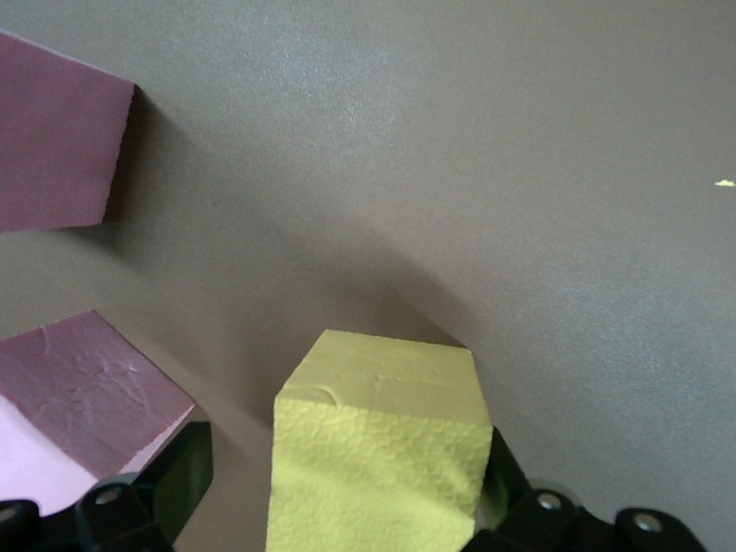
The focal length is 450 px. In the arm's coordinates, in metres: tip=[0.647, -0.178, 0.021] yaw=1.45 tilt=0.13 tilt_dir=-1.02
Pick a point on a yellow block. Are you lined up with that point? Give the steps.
Yellow block: pixel (380, 455)
Where the gripper would land: (343, 449)
Gap right in the image ≈ 0.018 m
Gap up in the image ≈ 0.021 m
Image right, in the arm's axes = (cos(yaw), sin(yaw)) = (cos(1.45), sin(1.45)) = (0.121, 0.993)
Image up, in the arm's axes = (-sin(yaw), cos(yaw)) = (-0.993, 0.121)
Move = gap right × image right + gap up × image up = 0.018 × (0.121, 0.993) + 0.021 × (-0.993, 0.121) = (-0.019, 0.020) m
Goal = tip + move = (0.647, -0.178) + (-0.019, 0.020) = (0.628, -0.158) m
Length of the move = √((-0.019)² + 0.020²) = 0.028 m
Lined up (within 0.02 m)? 0.028 ≥ 0.02, so no
